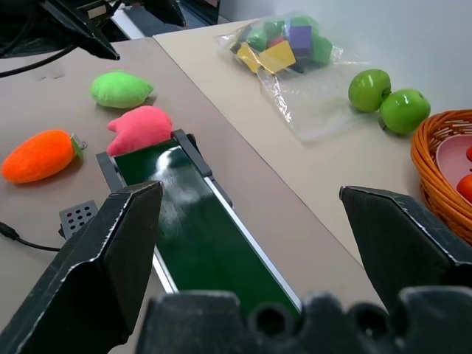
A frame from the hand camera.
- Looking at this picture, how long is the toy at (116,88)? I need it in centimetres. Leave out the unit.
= 10.2
